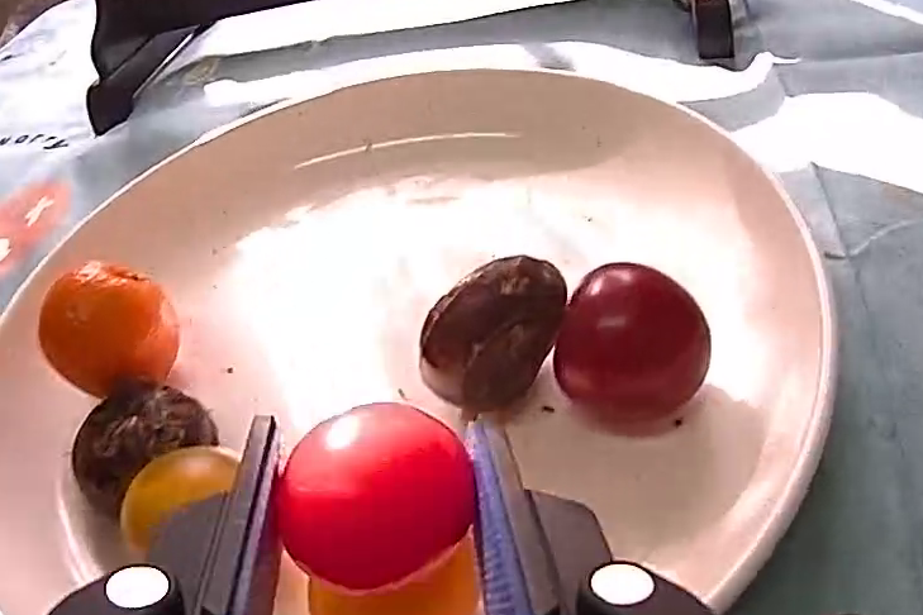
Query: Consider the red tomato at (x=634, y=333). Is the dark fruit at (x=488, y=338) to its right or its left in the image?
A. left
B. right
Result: A
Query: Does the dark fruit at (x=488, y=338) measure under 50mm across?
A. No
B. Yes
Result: B
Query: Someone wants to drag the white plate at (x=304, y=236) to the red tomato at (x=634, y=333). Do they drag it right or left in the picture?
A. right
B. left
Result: A
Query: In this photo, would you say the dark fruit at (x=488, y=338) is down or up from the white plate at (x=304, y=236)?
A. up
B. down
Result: B
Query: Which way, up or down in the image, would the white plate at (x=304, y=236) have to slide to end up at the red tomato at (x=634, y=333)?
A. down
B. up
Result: A
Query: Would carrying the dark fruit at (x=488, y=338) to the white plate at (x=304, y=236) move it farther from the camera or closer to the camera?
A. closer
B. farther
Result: B
